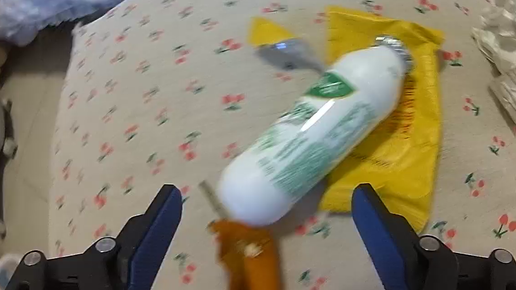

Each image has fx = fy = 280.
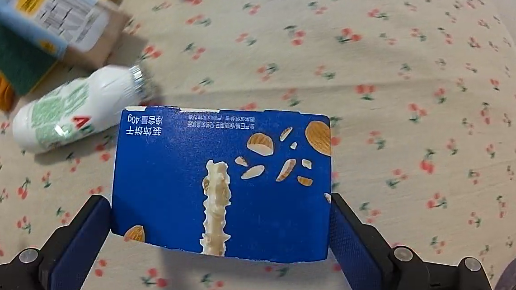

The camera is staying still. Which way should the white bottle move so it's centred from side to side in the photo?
Right.
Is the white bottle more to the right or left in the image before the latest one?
Right.
